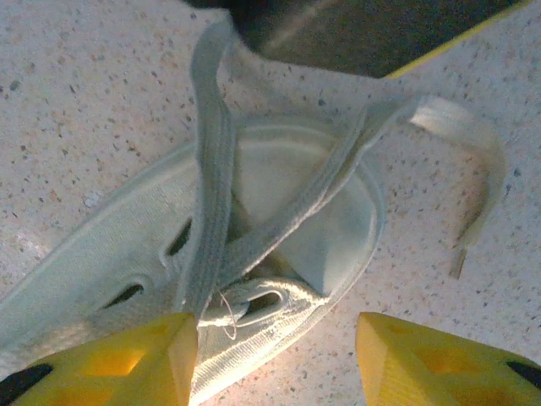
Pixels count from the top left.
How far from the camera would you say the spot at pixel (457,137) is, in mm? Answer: The estimated depth of the spot at pixel (457,137) from the camera is 170 millimeters.
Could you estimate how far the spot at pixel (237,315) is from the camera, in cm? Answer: In camera coordinates, the spot at pixel (237,315) has a depth of 11.6 centimeters.
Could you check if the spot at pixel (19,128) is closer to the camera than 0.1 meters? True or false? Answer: False.
